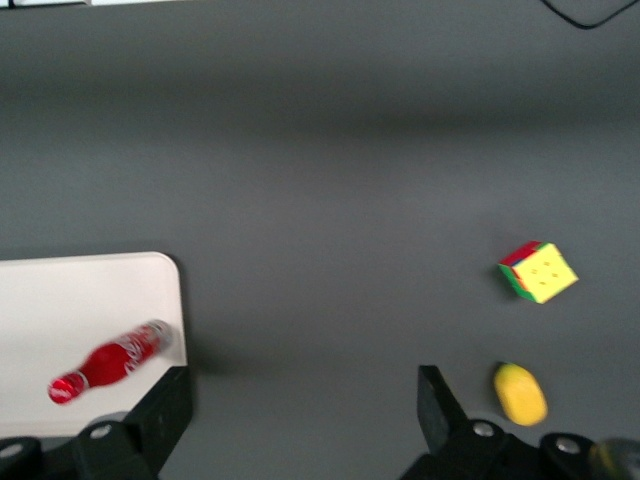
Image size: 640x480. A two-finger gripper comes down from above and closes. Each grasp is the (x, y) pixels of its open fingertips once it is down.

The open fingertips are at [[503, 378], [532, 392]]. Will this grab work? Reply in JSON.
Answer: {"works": false, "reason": "too_narrow"}

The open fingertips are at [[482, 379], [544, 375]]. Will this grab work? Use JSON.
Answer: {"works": true}

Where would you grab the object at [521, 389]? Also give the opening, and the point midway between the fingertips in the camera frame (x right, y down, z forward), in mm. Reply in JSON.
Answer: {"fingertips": [[488, 404], [546, 389]], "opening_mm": 80, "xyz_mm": [265, 216, 526]}

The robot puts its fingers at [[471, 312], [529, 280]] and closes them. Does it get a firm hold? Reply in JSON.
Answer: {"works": false, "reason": "finger_hits_object"}

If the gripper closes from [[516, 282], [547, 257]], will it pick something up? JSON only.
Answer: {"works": false, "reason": "too_narrow"}

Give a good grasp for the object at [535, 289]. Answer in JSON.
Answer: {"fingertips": [[503, 285], [561, 253]]}

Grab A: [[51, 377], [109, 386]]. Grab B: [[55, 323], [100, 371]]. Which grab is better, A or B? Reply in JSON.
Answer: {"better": "A", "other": "slips"}

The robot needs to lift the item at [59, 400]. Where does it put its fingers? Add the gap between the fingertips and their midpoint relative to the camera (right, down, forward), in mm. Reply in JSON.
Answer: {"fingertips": [[63, 350], [109, 398]], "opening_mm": 72, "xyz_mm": [-258, 146, 414]}

